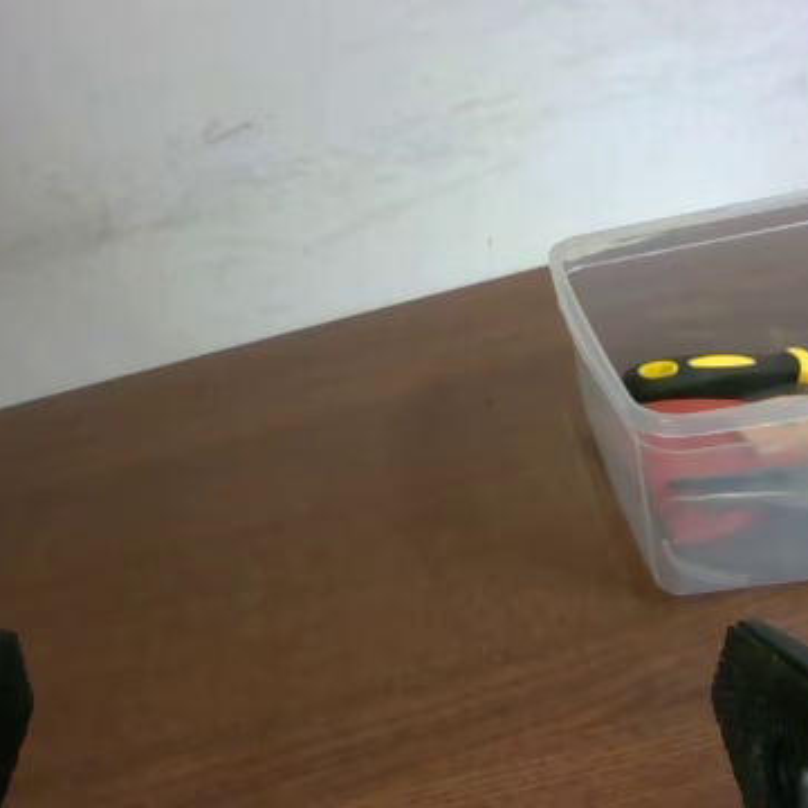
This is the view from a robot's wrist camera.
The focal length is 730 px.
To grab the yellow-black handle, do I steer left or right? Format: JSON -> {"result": "right"}
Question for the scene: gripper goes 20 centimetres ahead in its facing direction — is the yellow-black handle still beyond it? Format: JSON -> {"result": true}
